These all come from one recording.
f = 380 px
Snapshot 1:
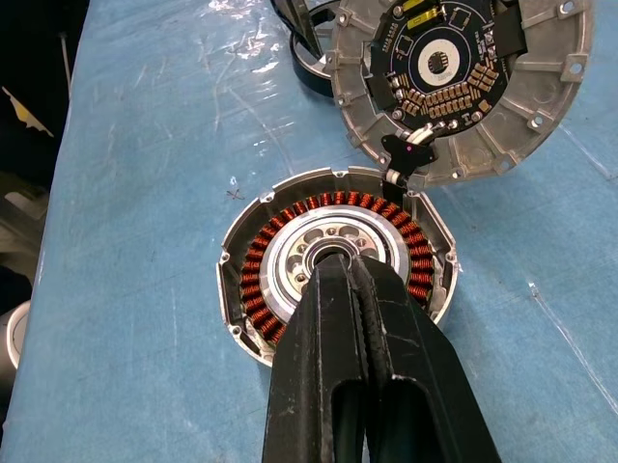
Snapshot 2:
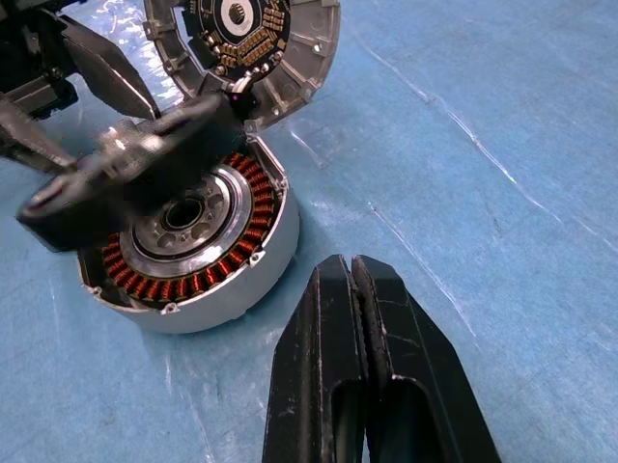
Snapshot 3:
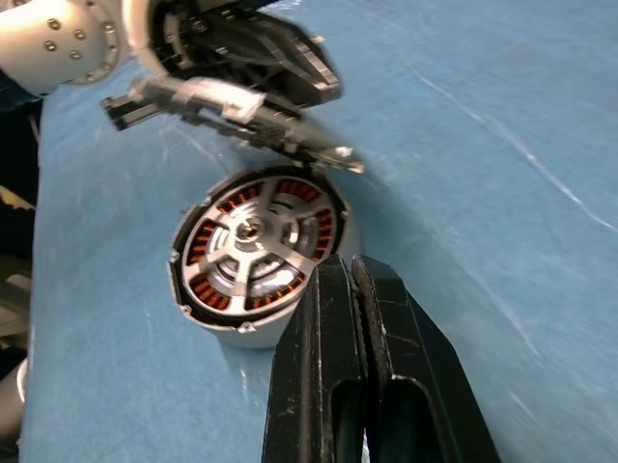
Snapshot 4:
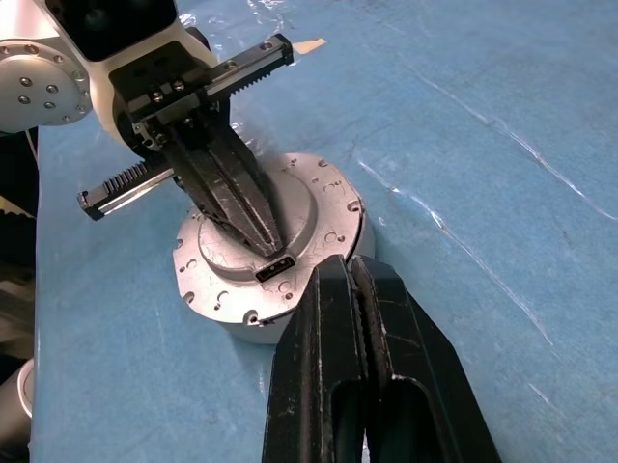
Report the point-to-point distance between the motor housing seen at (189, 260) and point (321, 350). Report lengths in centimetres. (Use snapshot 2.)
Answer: 9.1
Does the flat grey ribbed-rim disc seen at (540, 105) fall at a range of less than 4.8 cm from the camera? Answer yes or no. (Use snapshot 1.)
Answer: No
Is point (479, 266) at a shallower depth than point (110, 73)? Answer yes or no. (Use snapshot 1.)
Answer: Yes
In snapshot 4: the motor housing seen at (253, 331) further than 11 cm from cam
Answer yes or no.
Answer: Yes
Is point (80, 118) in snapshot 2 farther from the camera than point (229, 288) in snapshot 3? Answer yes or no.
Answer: Yes
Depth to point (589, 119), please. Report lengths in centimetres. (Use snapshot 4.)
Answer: 19.2
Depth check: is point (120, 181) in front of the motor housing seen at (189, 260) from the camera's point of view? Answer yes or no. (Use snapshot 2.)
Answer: Yes
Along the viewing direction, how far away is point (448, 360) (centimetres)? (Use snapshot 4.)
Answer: 6.4
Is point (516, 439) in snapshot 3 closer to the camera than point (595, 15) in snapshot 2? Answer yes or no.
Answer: Yes
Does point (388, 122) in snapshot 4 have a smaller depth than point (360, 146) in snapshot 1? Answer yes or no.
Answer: No
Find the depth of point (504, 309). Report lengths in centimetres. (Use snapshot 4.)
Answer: 15.2
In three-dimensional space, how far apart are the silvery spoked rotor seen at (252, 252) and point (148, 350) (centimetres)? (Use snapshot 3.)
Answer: 7.8
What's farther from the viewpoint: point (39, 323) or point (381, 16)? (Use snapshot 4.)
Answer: point (381, 16)
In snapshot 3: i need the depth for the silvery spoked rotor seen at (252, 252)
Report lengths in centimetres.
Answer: 17.1
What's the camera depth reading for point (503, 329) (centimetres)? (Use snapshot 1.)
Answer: 14.5
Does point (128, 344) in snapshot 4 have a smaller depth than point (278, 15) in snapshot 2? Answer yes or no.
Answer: No
